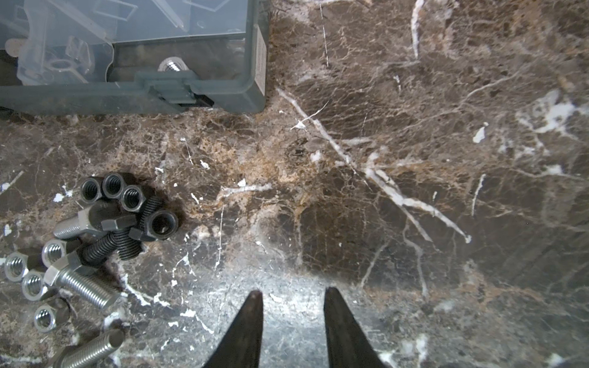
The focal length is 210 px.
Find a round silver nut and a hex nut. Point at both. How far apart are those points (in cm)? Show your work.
Round silver nut: pixel (162, 220), depth ~ 16.3 cm
Hex nut: pixel (52, 315), depth ~ 17.2 cm
Offset across the image ~ 12.3 cm
Depth offset = 17.2 - 16.3 = 0.9 cm
Total distance = sqrt(offset across the image**2 + depth offset**2) = sqrt(12.3**2 + 0.9**2) = 12.3 cm
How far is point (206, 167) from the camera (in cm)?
17.1
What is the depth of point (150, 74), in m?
0.125
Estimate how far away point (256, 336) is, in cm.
8.2
